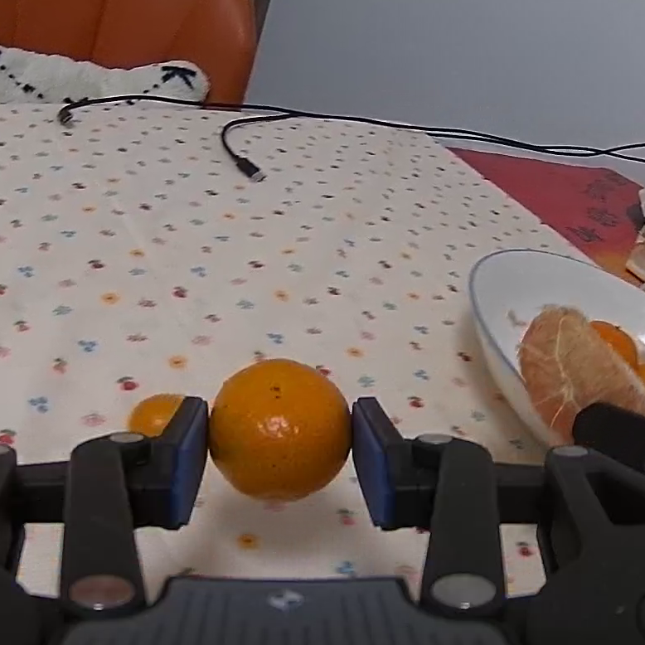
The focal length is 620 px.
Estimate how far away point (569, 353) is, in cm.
19.6
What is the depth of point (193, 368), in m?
0.259
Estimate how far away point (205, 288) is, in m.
0.314
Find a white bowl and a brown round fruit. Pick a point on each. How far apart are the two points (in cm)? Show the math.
White bowl: pixel (512, 285), depth ~ 35.0 cm
Brown round fruit: pixel (278, 435), depth ~ 14.1 cm
Difference in the image plane ~ 14.0 cm
Depth difference = 35.0 - 14.1 = 20.9 cm
Total distance = sqrt(difference in the image plane**2 + depth difference**2) = sqrt(14.0**2 + 20.9**2) = 25.2 cm
